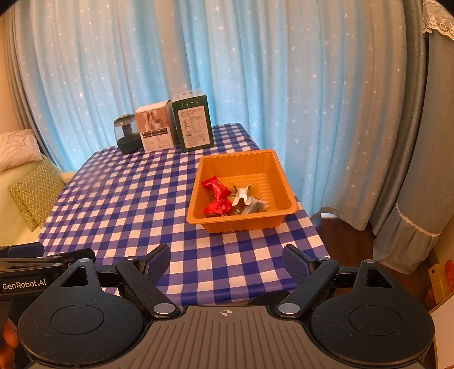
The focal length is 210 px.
[request] How wide must the gripper open to fit around the orange bin?
[reply] Around 21.9 cm.
[request] Quick one: the orange bin or the red packet at <220, 191>, which is farther out from the camera?
[reply] The orange bin.
